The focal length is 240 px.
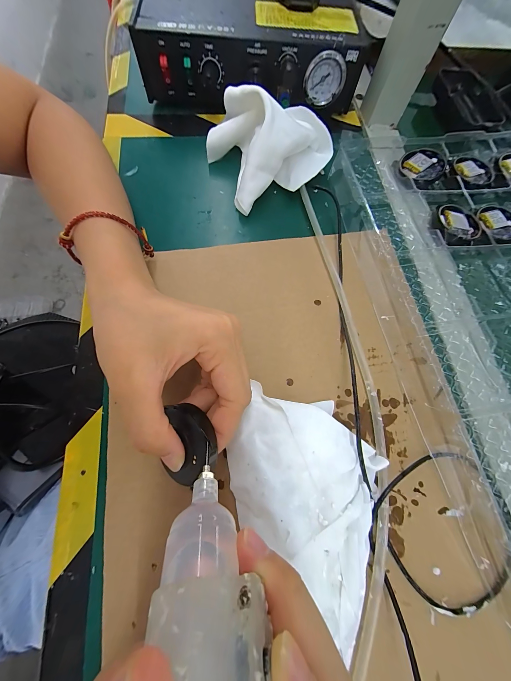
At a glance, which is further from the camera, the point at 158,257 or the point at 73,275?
the point at 73,275

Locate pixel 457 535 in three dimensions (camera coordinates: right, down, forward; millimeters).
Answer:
(136, 131, 161)

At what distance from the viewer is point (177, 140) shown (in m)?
0.272

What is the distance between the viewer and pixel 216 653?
0.197ft

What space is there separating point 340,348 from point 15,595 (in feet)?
1.216

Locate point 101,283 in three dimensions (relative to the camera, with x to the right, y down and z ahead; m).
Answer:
(-0.091, -0.034, 0.142)

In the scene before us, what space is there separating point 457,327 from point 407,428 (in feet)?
0.333

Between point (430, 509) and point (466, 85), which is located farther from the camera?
point (466, 85)

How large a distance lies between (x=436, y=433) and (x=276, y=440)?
0.408ft

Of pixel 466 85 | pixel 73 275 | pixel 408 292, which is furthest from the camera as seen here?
pixel 73 275

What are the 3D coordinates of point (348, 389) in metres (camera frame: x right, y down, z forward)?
(0.073, 0.039, 0.188)

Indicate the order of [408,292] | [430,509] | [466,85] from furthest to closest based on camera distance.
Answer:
1. [466,85]
2. [408,292]
3. [430,509]

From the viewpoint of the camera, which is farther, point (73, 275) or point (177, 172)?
point (73, 275)

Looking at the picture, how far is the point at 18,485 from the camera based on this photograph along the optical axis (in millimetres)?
228

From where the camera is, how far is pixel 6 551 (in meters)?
0.229

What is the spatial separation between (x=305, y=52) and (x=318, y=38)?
2.2cm

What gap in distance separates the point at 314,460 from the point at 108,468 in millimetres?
140

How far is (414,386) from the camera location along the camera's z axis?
0.192 m

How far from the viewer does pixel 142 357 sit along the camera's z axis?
0.121m

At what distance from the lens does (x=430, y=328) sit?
0.205m

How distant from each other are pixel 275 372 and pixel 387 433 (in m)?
0.095

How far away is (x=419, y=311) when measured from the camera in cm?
20.8

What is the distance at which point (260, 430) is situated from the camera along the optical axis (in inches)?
6.14
